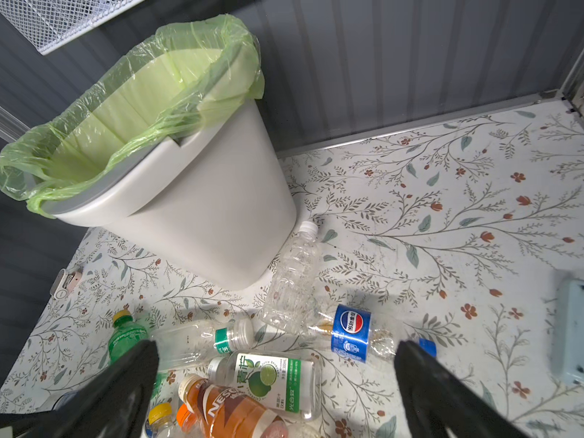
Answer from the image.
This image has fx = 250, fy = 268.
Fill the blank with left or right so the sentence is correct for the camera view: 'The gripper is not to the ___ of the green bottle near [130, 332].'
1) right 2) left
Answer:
2) left
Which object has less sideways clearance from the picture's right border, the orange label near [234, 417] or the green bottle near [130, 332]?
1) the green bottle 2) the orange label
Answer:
2) the orange label
